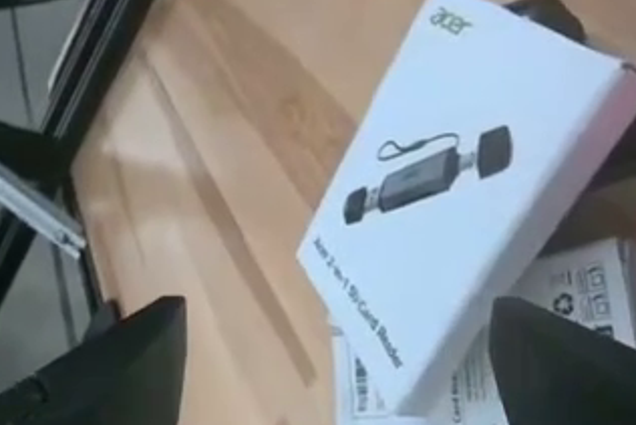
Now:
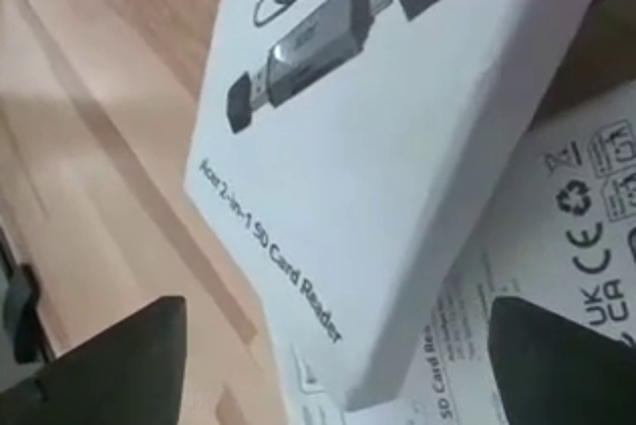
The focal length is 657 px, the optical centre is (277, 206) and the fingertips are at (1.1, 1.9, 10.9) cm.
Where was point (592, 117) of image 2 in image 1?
[580, 257]
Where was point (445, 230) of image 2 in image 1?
[481, 305]
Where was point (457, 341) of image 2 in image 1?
[475, 388]
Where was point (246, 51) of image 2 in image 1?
[367, 173]
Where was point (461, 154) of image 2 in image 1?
[498, 259]
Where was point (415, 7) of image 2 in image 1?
[485, 172]
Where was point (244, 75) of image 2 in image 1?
[362, 188]
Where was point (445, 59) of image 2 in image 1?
[498, 204]
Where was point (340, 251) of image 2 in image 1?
[411, 309]
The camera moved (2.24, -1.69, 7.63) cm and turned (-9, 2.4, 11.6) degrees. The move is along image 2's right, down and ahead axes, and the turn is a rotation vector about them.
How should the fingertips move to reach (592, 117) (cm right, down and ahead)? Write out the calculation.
Match in image 1: (580, 257)
Lens distortion: small
Without the rotation = (580, 257) rotated by (9, -2.4, -11.6) degrees = (543, 96)
Disparity in x = 543 - 592 = -49 px
Pixels from centre = 543 - 277 = 266 px
Depth = (focal length · move right - pixels from centre · move ahead) / disparity = (657 · 2.24 - 266 · 7.63) / (-49) = (1471.68 - 2029.58) / (-49) = -557.9 / (-49) = 11.4 cm
Right of the camera = (x - centre x) · depth / focal length = (592 - 277) · 11.4 / 657 = 5.5 cm
Down from the camera = (y - centre y) · depth / focal length = (117 - 206) · 11.4 / 657 = -1.5 cm
From the fingertips = (right, down, depth) - fingertips = (5.5, -1.5, 11.4) - (1.1, 1.9, 10.9) = (4.4, -3.4, 0.5) cm
Between the fingers? no
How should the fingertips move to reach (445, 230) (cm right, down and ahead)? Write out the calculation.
Match in image 1: (481, 305)
Lens distortion: small
Without the rotation = (481, 305) rotated by (9, -2.4, -11.6) degrees = (455, 162)
Disparity in y = 162 - 230 = -68 px
Pixels from centre = 162 - 206 = -44 px
Depth = (focal length · move down - pixels from centre · move ahead) / disparity = (657 · (-1.69) - (-44) · 7.63) / (-68) = (-1110.33 - (-335.72)) / (-68) = -774.61 / (-68) = 11.4 cm
Right of the camera = (x - centre x) · depth / focal length = (445 - 277) · 11.4 / 657 = 2.9 cm
Down from the camera = (y - centre y) · depth / focal length = (230 - 206) · 11.4 / 657 = 0.4 cm
From the fingertips = (right, down, depth) - fingertips = (2.9, 0.4, 11.4) - (1.1, 1.9, 10.9) = (1.8, -1.5, 0.5) cm
Between the fingers? maybe
